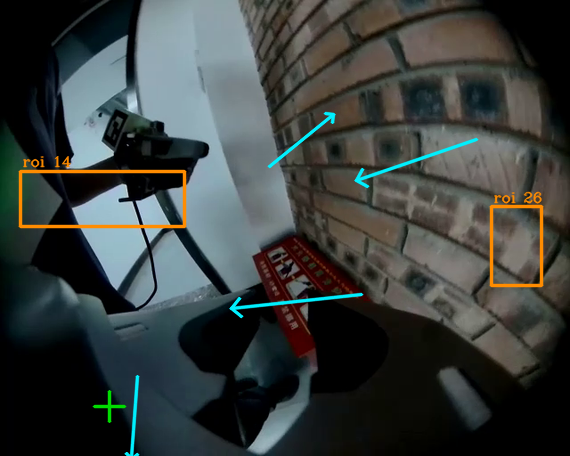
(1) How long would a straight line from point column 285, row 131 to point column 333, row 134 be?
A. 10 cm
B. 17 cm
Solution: B
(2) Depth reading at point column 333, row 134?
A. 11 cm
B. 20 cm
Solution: B
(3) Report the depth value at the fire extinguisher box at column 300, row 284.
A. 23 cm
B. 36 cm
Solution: B
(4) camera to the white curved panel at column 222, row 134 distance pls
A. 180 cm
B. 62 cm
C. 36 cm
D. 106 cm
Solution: C
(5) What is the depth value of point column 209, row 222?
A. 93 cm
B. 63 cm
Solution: B
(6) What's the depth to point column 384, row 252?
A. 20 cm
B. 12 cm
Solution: A
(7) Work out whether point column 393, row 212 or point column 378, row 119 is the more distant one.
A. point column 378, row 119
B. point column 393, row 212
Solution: B
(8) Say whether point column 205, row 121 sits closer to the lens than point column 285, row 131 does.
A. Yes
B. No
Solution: B
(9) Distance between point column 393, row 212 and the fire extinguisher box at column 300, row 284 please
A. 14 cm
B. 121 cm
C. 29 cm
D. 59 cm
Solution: C
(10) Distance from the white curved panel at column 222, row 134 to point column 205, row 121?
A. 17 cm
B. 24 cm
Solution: B
